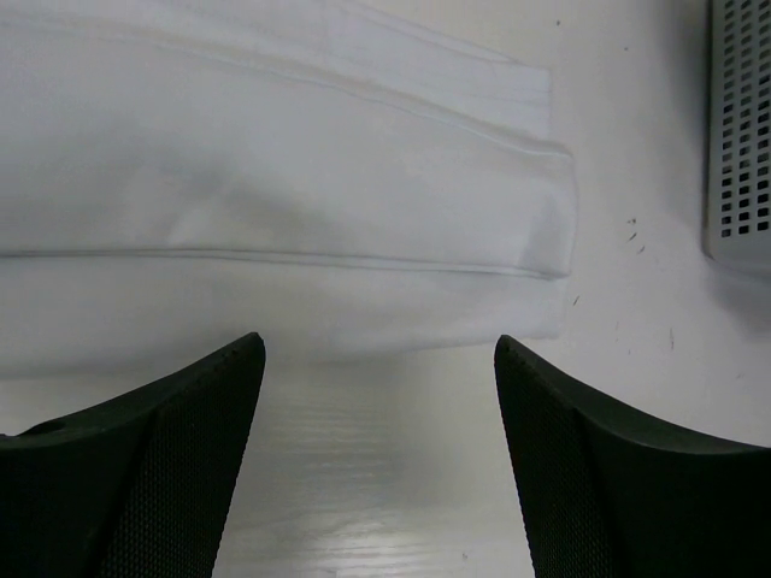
How deep is the cloth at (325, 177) relative to the fingertips, in the gripper's pointing direction? Answer in cm. Leave out the unit.
8.5
L/R offset to the cloth from the tips? Answer in cm.
left 2.5
